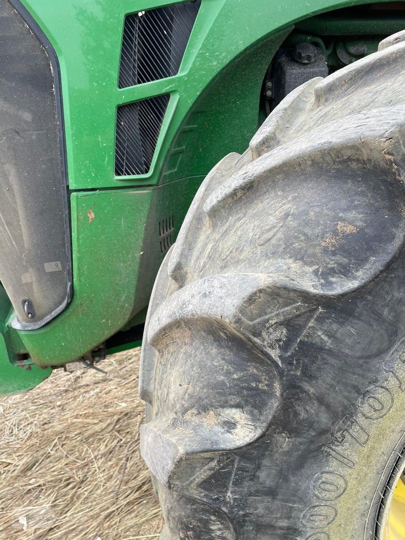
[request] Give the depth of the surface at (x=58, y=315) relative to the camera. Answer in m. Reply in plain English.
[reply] The camera is 2.06 m from the surface at (x=58, y=315).
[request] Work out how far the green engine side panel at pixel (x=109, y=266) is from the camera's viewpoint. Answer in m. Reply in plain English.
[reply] I'd say 2.02 m.
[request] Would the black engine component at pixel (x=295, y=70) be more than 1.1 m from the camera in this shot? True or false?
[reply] true
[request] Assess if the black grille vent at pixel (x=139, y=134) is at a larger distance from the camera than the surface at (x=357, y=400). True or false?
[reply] true
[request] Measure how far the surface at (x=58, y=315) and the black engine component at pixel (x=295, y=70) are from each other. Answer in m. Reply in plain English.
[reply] I'd say 0.87 m.
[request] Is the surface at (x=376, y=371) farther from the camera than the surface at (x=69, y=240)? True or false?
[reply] false
